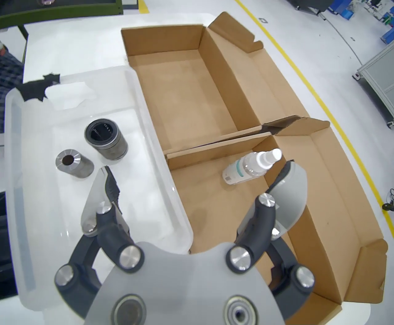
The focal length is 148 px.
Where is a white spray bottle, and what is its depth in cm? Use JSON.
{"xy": [251, 167], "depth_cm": 21.7}
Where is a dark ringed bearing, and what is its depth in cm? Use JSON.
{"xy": [106, 143], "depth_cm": 22.5}
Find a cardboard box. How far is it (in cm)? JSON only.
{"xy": [322, 184], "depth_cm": 31.5}
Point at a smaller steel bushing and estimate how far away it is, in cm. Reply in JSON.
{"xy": [74, 163], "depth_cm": 22.6}
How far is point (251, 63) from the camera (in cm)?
45.0
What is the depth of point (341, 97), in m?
1.64
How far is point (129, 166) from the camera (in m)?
0.29
